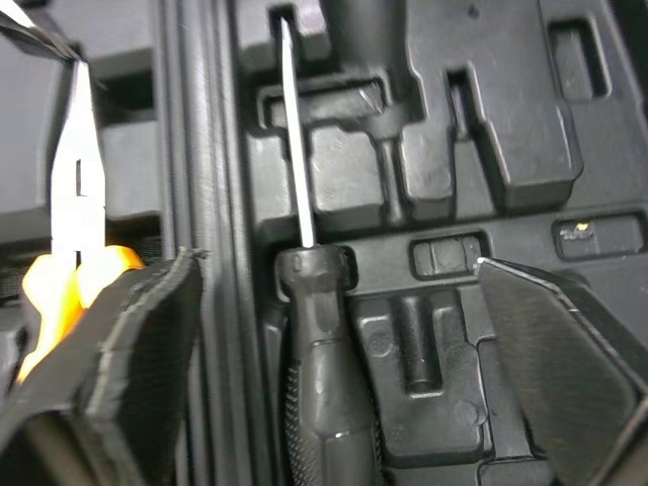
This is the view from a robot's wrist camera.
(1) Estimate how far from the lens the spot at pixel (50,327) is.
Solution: 11.1 cm
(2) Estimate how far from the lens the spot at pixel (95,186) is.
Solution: 12.4 cm
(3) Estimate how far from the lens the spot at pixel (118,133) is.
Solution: 12.7 cm
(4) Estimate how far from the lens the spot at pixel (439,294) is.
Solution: 11.5 cm
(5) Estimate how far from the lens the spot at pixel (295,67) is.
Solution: 13.1 cm
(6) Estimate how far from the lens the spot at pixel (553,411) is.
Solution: 7.4 cm
